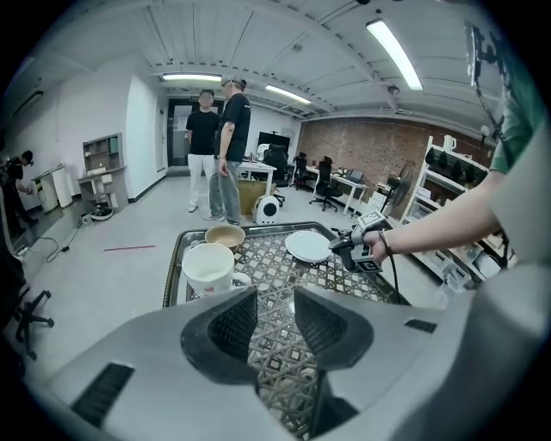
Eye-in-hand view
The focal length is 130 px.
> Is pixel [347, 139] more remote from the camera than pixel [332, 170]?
no
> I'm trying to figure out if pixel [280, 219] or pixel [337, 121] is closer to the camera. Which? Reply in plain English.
Pixel [280, 219] sits closer.
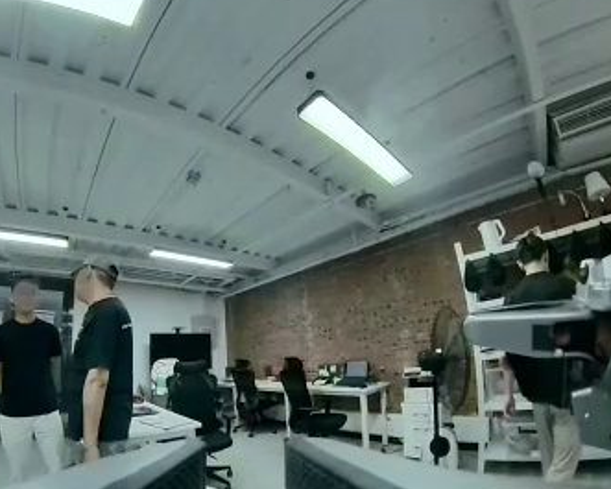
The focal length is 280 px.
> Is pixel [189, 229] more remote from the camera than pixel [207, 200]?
yes
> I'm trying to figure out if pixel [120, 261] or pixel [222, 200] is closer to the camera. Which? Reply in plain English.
Pixel [222, 200] sits closer.
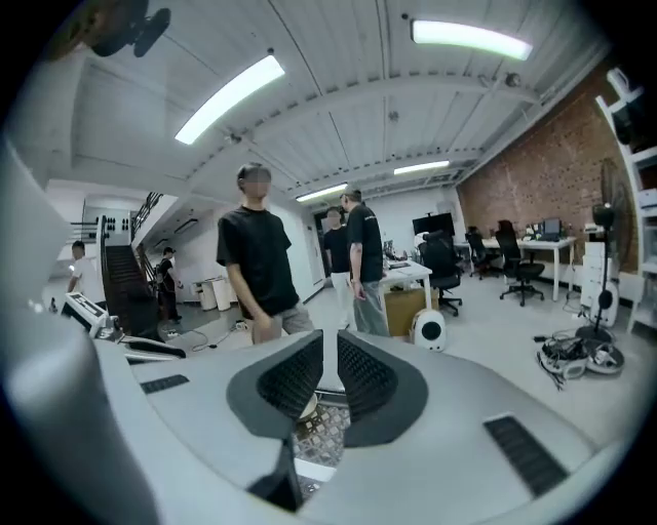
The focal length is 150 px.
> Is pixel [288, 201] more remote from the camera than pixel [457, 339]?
yes
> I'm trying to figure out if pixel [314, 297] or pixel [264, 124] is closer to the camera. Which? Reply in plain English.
Pixel [264, 124] sits closer.
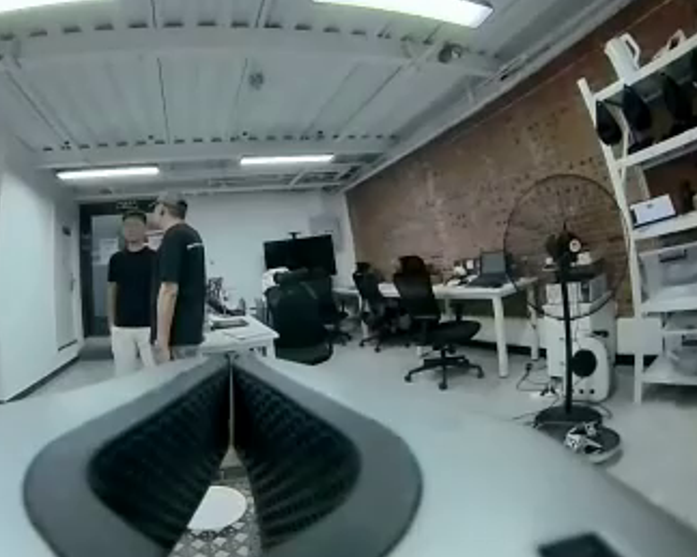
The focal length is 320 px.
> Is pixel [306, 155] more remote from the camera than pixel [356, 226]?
no
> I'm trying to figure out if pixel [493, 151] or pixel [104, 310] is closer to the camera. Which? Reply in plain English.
Pixel [493, 151] sits closer.
